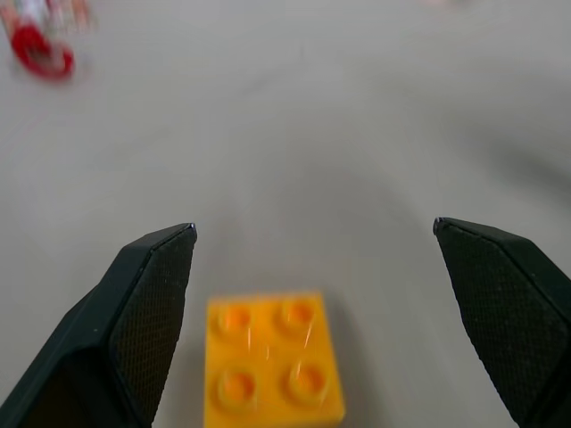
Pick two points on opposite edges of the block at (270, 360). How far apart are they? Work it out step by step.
Actual size ≈ 3.7 cm
Edge pixels: (205, 360), (335, 360)
Apparent size = 335 - 205 = 130 px
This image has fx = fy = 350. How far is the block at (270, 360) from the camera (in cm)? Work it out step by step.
Depth = focal length · actual size / apparent size = 350 · 3.7 / 130 = 10.0 cm
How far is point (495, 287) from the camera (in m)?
0.073
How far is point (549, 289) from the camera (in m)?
0.061
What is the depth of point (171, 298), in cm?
8.4
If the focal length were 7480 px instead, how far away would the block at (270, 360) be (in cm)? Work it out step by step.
Depth = focal length · actual size / apparent size = 7480 · 3.7 / 130 = 212.9 cm
